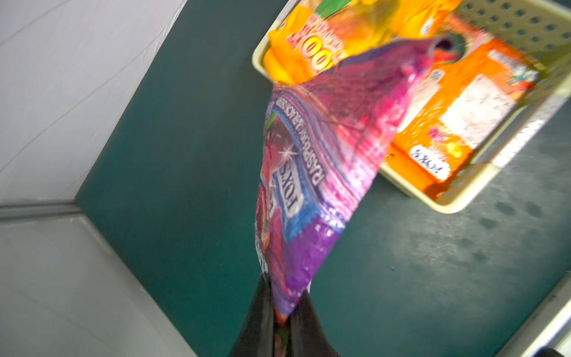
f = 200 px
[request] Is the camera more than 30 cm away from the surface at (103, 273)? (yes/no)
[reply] yes
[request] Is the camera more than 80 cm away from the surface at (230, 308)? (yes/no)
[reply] no
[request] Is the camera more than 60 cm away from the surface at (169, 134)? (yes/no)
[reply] no
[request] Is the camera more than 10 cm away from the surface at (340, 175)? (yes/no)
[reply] no
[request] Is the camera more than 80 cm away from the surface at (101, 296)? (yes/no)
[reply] no
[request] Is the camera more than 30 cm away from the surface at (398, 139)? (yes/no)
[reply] no
